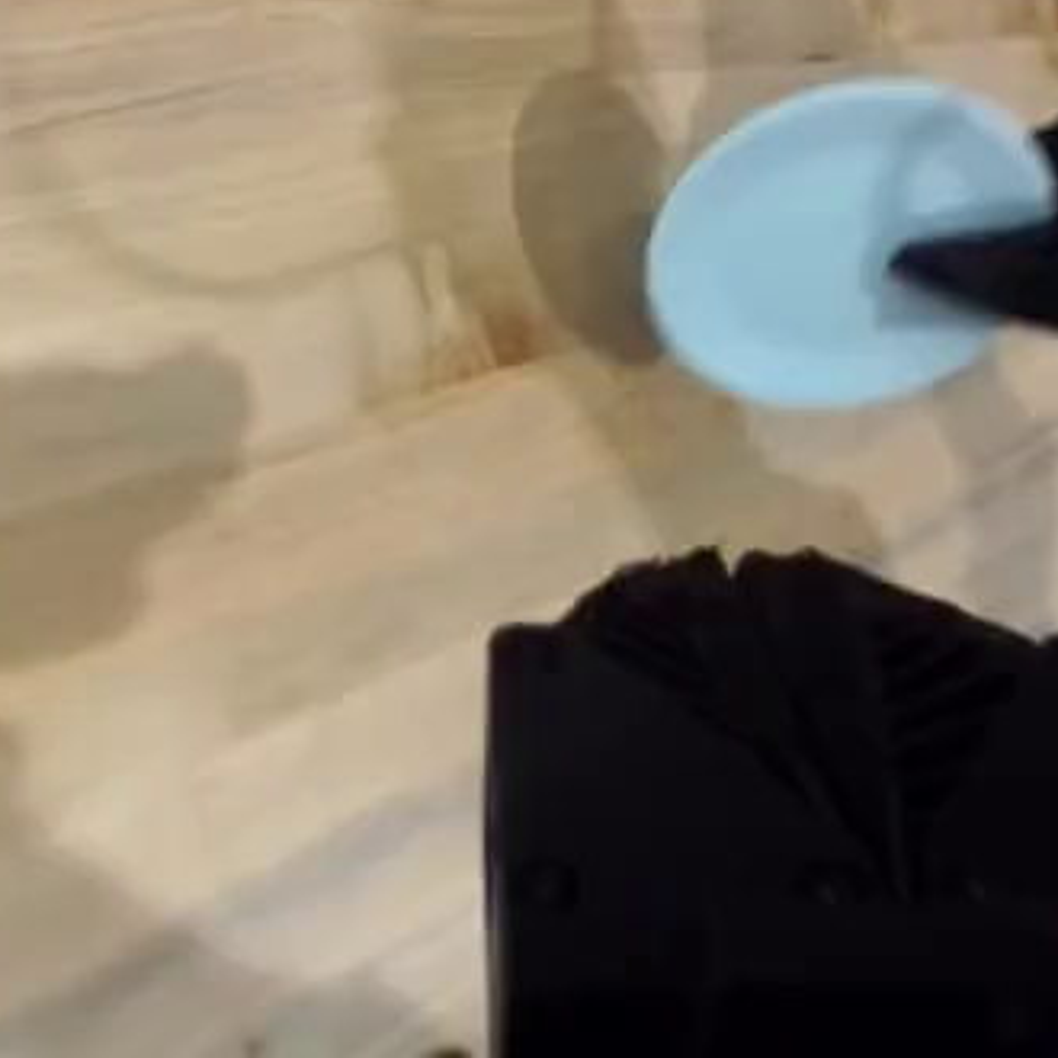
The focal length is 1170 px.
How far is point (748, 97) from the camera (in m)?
0.46
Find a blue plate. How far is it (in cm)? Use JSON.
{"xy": [867, 165], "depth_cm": 32.3}
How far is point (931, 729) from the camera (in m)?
0.15
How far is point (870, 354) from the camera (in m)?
0.37
